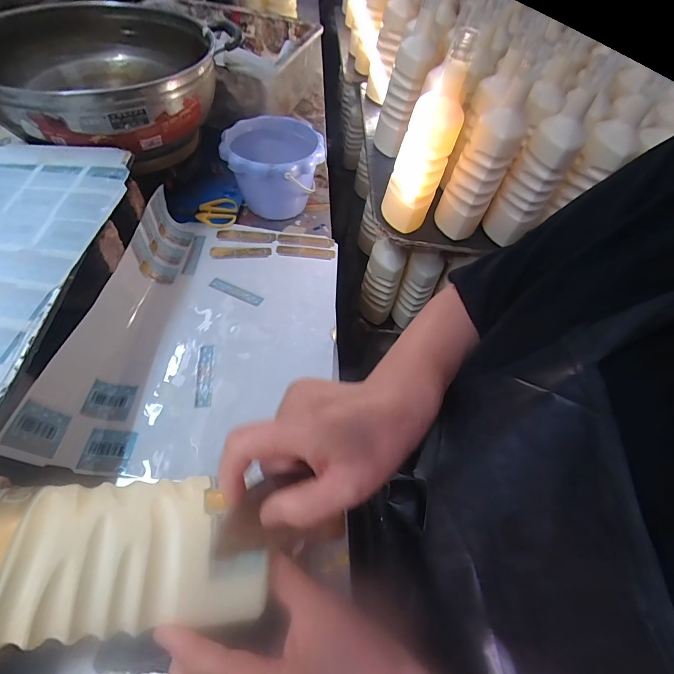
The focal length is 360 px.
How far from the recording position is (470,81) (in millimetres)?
566

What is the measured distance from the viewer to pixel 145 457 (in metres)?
0.388

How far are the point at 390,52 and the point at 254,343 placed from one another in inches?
28.30

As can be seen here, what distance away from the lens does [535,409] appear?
0.747 feet

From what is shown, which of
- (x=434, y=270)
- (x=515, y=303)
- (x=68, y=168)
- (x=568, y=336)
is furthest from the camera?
(x=434, y=270)

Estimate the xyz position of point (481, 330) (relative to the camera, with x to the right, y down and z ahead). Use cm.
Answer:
(12.9, -0.6, 32.0)

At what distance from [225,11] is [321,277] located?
0.714m

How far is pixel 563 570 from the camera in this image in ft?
0.635

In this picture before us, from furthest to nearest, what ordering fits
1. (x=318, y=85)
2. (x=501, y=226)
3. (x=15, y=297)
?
1. (x=318, y=85)
2. (x=501, y=226)
3. (x=15, y=297)

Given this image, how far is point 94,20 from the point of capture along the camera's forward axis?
1.969ft

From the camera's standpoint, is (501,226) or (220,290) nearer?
(220,290)

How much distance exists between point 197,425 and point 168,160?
0.399m

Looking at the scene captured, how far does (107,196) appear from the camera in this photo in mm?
410

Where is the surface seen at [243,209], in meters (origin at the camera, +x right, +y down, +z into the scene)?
(-0.161, -0.221, 0.620)

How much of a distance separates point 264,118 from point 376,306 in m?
0.407

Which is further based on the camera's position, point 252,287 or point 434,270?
point 434,270

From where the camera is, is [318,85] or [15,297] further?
[318,85]

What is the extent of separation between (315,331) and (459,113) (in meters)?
0.344

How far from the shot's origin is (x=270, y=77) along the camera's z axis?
61.7 centimetres

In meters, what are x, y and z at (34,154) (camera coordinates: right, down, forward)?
(-0.379, -0.229, 0.450)

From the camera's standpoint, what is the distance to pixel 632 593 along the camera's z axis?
0.525ft

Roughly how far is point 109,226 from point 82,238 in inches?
1.71

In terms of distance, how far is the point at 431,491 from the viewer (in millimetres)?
276
